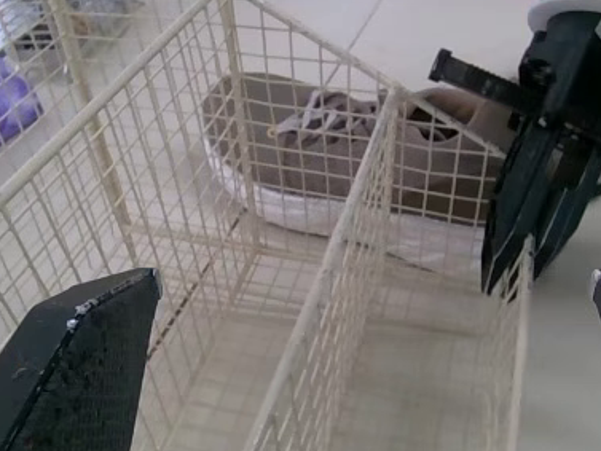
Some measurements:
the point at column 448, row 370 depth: 12.7 inches
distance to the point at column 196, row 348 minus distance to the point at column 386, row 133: 2.7 inches
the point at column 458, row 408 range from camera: 12.1 inches
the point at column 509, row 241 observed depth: 9.8 inches
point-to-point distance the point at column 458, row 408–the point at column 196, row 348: 5.8 inches
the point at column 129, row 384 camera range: 3.4 inches
